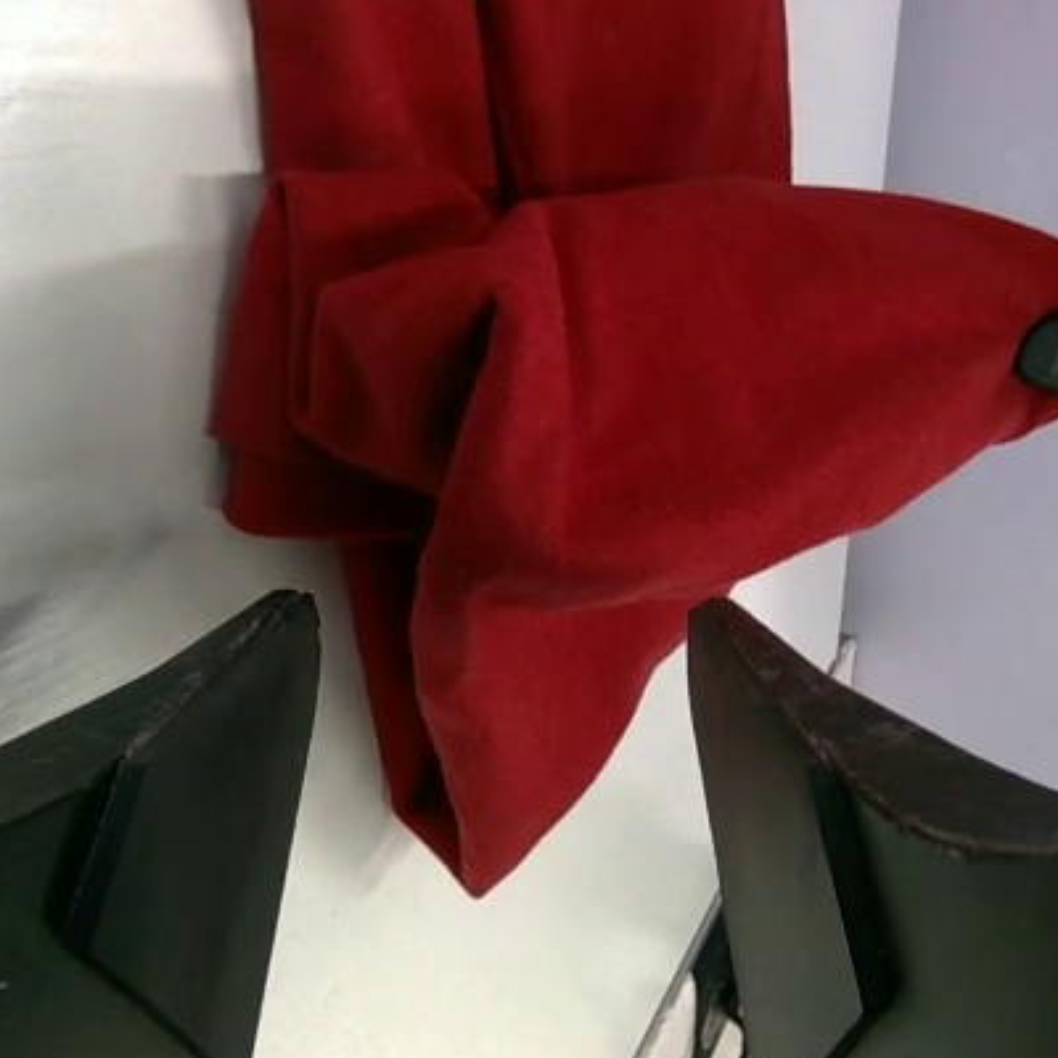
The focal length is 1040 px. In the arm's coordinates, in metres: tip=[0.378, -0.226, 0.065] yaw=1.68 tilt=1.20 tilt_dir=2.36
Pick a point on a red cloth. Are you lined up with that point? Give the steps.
Red cloth: at (572, 366)
Where the gripper would land if lowered straight down: (218, 559)
Gap right in the picture ≈ 0.025 m
Gap up in the picture ≈ 0.033 m
Picture right, in the arm's axes = (cos(yaw), sin(yaw)) = (cos(1.68), sin(1.68)) = (-0.109, 0.994)
Picture up, in the arm's axes = (-sin(yaw), cos(yaw)) = (-0.994, -0.109)
Move = gap right · picture right + gap up · picture up = 0.025 · (-0.109, 0.994) + 0.033 · (-0.994, -0.109) = (-0.036, 0.021) m
New position = tip + move = (0.378, -0.226) + (-0.036, 0.021) = (0.342, -0.205) m
Distance to move = √((-0.036)² + 0.021²) = 0.042 m
Lined up (within 0.02 m)? 0.042 ≥ 0.02, so no
